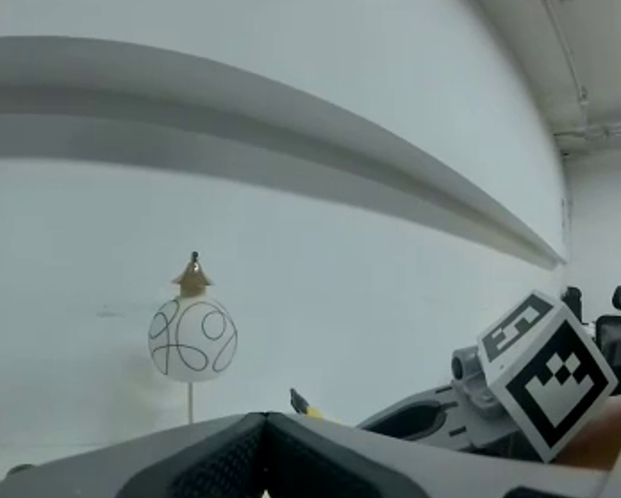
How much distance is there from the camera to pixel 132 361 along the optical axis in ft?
1.342

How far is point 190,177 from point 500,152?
4.269 ft

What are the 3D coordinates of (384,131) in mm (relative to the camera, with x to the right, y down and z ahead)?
(171, -268, 601)

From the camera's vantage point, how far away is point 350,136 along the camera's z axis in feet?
2.108

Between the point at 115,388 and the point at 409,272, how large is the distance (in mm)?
890

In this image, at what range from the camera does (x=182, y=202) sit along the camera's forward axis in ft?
1.575

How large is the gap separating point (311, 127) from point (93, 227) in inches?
19.56

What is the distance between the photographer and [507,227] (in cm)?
149.7

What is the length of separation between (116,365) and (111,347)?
0.124 ft

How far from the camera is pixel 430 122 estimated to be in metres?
0.724

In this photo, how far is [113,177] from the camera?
1.323 feet

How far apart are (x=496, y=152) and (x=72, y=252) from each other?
1.484 metres

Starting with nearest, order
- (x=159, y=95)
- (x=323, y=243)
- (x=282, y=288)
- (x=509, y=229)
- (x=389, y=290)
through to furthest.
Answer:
(x=159, y=95) → (x=282, y=288) → (x=323, y=243) → (x=389, y=290) → (x=509, y=229)

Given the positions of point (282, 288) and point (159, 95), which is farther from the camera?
point (282, 288)

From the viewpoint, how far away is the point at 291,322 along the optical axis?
0.621 meters

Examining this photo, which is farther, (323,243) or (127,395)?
(323,243)

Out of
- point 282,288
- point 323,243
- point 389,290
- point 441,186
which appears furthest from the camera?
point 441,186

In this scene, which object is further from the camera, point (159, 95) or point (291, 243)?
point (291, 243)

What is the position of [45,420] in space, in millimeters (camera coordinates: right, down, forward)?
(-490, 315, 291)

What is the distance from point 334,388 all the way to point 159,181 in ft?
2.244

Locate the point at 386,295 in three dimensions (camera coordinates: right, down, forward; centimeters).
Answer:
(23.7, 14.0, 82.6)

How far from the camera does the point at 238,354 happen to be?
0.537m

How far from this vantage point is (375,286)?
795 mm
